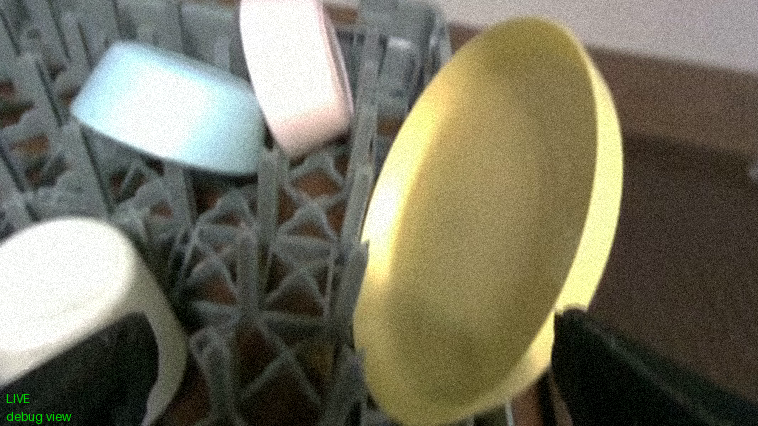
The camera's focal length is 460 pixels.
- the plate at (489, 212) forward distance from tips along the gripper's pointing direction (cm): 11.8
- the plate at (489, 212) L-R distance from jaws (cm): 6.7 right
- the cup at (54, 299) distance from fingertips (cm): 12.5
